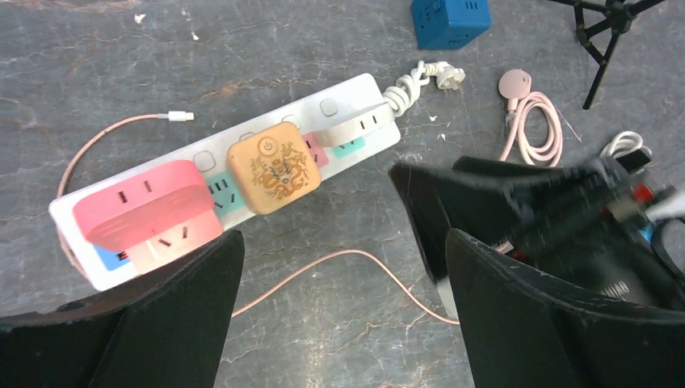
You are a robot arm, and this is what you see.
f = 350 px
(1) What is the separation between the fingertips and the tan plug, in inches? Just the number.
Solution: 5.0
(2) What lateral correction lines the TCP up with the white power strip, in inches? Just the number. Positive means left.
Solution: -0.4
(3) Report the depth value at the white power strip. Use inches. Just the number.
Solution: 13.8
